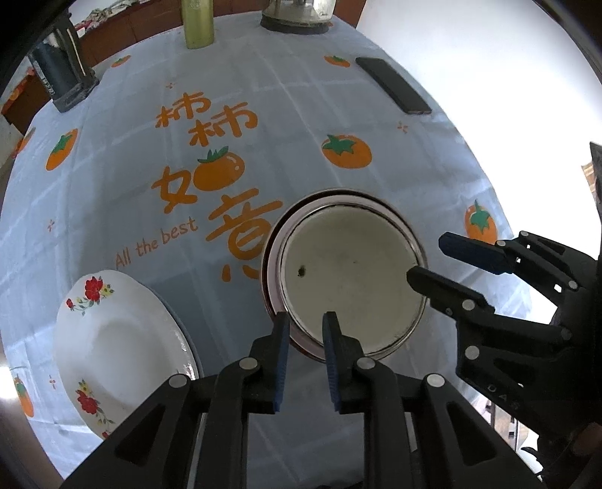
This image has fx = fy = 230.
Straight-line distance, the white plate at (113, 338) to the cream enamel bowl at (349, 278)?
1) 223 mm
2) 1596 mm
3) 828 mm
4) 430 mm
1
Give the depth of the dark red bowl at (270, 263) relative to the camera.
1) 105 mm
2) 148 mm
2
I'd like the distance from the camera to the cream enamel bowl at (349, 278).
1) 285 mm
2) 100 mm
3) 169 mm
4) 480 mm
3
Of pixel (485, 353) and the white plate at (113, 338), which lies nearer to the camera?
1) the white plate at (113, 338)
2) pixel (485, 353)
2
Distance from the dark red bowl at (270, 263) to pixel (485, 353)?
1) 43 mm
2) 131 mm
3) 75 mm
2
